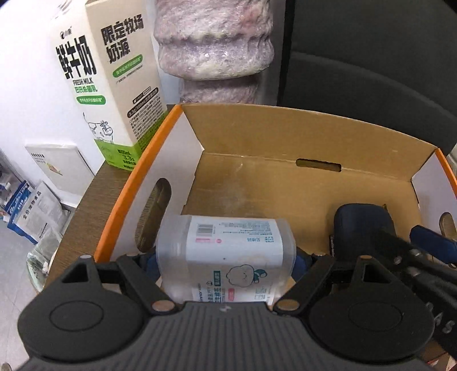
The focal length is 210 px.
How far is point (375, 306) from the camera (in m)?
0.05
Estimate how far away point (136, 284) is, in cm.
6.9
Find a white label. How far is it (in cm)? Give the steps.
Pixel: (225, 251)
Endpoints: (186, 258), (282, 262)
Size in the image = √((282 − 186)² + (262 − 258)²) = 96 px
True size ≈ 5.3 cm
Depth = focal length × true size ÷ size in the image = 210 × 5.3 ÷ 96 = 11.6 cm
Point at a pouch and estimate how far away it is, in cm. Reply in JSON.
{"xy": [362, 225], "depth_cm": 16.2}
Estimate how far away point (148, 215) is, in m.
0.16
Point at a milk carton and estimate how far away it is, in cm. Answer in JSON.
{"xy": [105, 86], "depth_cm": 14.4}
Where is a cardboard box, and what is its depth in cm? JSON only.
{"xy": [285, 145], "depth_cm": 23.3}
